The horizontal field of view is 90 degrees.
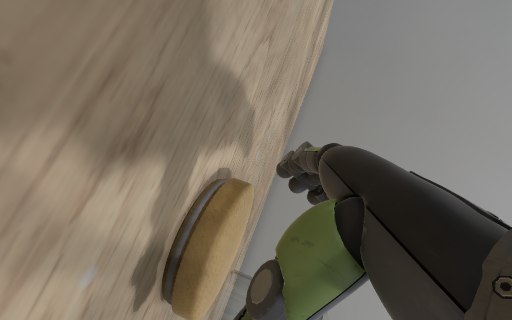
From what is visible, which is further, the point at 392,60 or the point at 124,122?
the point at 392,60

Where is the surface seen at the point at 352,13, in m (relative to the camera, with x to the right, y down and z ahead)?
(0.280, -0.425, 0.742)

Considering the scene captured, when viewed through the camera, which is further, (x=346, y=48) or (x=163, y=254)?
(x=346, y=48)

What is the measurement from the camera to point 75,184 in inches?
2.73

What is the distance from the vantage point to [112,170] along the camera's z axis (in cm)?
8.1

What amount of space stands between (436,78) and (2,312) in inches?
32.86

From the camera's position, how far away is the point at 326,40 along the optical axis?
0.722 metres

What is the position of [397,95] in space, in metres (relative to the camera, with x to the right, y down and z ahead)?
(0.362, -0.165, 0.655)

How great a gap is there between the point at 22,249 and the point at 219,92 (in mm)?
105

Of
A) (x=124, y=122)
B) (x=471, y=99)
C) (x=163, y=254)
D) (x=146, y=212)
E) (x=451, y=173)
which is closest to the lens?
(x=124, y=122)

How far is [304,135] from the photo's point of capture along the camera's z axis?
25.36 inches

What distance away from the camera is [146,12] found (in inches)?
2.88

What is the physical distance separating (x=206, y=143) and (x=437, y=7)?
89.7cm

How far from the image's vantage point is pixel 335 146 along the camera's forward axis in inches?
5.38

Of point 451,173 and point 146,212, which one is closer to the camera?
point 146,212

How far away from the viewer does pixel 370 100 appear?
2.157 ft

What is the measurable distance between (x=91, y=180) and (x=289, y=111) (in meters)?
0.419

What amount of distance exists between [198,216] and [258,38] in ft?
0.402

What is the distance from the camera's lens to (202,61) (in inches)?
4.41

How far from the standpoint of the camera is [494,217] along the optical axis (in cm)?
6.6

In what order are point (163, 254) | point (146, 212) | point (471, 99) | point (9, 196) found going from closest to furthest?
point (9, 196) → point (146, 212) → point (163, 254) → point (471, 99)

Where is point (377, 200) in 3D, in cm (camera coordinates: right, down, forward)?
(3.7, 1.2, 7.8)

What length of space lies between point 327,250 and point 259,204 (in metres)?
0.429
